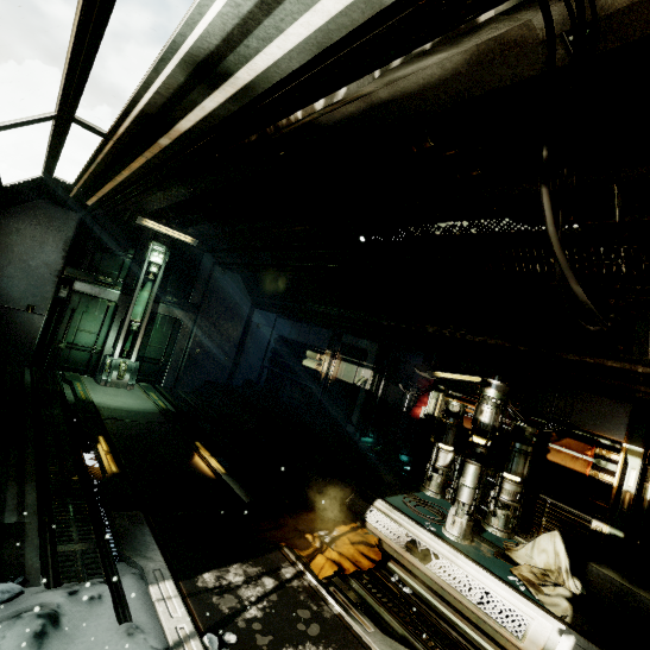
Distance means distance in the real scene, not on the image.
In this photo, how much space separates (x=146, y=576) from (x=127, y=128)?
4248mm

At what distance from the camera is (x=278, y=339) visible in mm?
13391

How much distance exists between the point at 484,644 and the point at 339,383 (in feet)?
22.0

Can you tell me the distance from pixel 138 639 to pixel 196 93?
4092 millimetres

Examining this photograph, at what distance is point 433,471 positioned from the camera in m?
6.07

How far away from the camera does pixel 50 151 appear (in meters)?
5.01

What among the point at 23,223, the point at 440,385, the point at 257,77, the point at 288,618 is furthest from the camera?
the point at 23,223

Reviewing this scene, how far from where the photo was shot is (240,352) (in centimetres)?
1309

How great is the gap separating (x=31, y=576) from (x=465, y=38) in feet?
17.2

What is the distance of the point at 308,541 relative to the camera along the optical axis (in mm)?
5015

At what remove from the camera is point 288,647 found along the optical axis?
3.38 metres

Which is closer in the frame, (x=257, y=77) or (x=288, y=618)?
(x=257, y=77)

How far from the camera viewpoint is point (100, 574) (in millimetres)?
3626

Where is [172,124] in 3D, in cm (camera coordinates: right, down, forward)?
(-128, -170, 323)

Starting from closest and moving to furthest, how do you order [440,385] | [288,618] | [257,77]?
[257,77]
[288,618]
[440,385]

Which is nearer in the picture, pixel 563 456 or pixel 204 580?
pixel 204 580

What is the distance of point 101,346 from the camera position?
10575 mm

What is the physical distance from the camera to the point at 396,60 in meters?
2.22

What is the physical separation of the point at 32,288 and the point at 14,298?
1.42ft

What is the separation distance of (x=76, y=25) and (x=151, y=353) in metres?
10.2

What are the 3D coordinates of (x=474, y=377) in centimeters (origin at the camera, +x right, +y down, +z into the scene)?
(274, 96, 688)

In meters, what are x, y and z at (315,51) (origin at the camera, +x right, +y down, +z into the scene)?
(-0.05, -1.40, 1.93)
